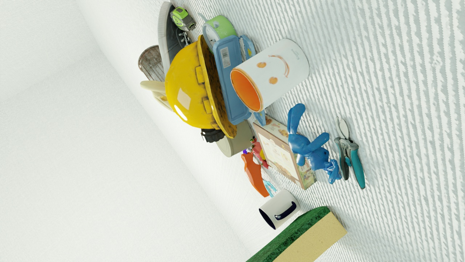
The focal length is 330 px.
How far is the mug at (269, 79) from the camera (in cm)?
55.4
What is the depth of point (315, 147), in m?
0.591
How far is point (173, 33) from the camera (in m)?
0.881
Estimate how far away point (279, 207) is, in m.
0.940
